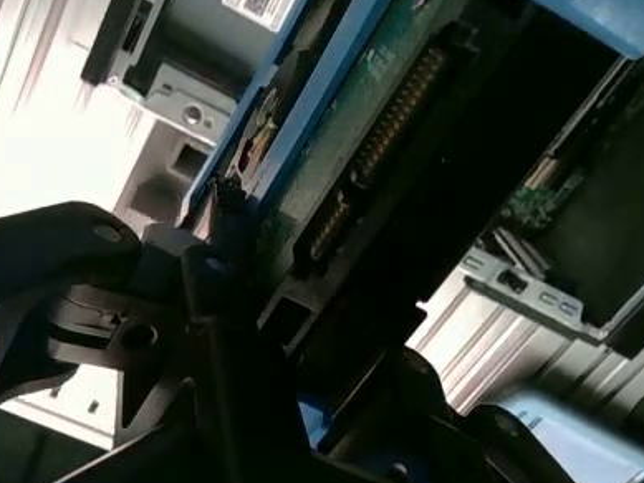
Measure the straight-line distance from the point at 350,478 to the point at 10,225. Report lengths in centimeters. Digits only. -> 6.1
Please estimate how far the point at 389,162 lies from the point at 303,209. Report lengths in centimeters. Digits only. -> 2.2
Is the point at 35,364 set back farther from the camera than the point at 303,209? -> no
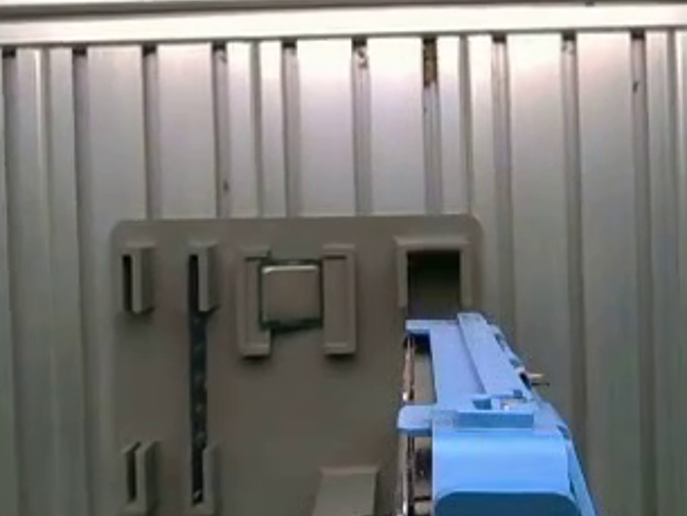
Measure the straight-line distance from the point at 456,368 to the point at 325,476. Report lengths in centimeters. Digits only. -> 35.0
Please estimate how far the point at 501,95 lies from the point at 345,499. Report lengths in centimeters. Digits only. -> 23.7
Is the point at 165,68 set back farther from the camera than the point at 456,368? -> yes
